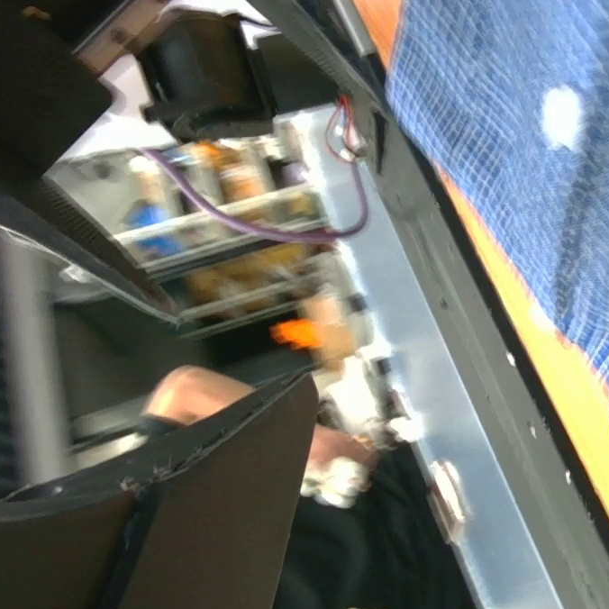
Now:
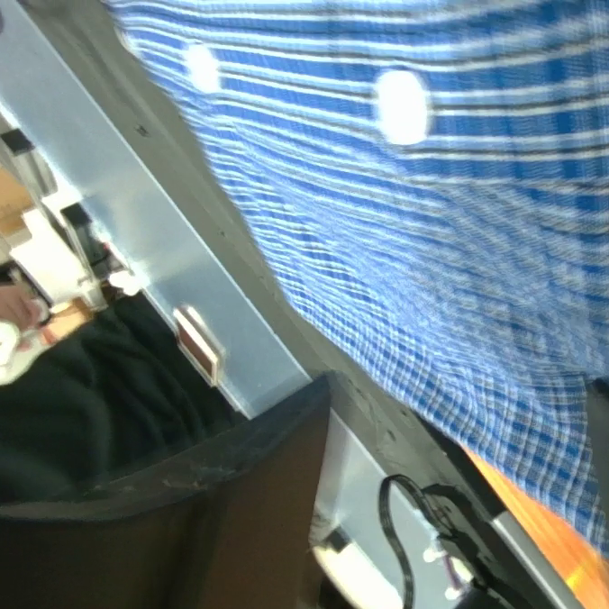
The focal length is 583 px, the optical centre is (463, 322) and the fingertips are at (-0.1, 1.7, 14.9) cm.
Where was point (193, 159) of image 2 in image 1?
[477, 330]
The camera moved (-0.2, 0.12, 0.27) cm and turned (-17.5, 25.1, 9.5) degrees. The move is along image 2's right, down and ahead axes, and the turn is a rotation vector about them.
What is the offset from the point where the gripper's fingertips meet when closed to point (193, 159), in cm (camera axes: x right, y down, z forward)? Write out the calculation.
Match in image 1: (477, 330)
Lens distortion: small
Corrected for the turn = (477, 330) rotated by (17.5, -25.1, -9.5) degrees = (185, 158)
Parallax in x = 185 - 193 = -8 px, too small to triangulate
Depth by eye ~ 32.6 cm
Right of the camera = (x - centre x) * depth / focal length = (193 - 463) * 32.6 / 583 = -15.1 cm
Down from the camera = (y - centre y) * depth / focal length = (159 - 322) * 32.6 / 583 = -9.1 cm
Offset = (right, down, depth) - fingertips = (-15.1, -9.1, 32.6) - (-0.1, 1.7, 14.9) = (-15.0, -10.8, 17.7) cm
Would the fingertips close on that exact spot? no
